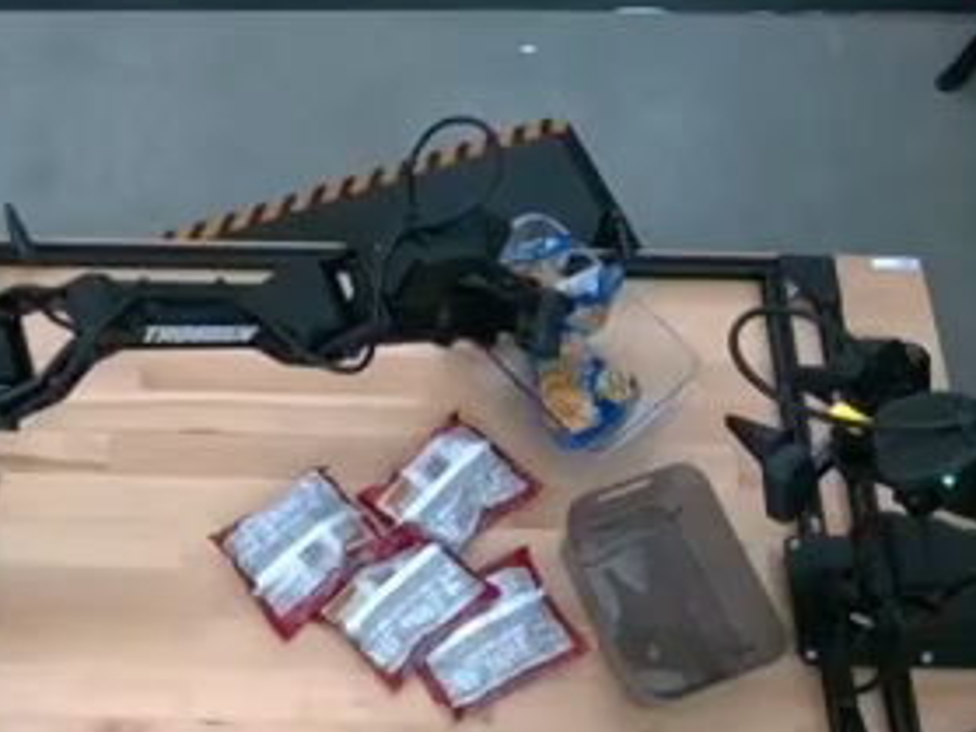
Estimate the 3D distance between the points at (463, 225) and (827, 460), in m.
0.321
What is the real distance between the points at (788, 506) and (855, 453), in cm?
6.4
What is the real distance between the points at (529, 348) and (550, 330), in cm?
2.3
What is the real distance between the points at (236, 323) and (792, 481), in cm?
41.5
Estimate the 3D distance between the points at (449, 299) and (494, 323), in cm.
5.1
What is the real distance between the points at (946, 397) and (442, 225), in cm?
36.4
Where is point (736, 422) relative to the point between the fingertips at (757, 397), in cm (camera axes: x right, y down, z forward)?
-2.7, 2.0, -2.7
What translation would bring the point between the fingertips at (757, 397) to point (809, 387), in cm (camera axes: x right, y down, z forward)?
4.2, -0.9, -0.1
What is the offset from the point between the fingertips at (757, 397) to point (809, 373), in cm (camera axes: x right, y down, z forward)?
3.9, -1.9, -1.0
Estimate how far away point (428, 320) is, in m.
0.908
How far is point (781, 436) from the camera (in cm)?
82.3
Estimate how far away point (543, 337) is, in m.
0.886
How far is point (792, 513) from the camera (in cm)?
80.9
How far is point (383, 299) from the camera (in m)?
0.861
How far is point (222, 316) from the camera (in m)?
0.815
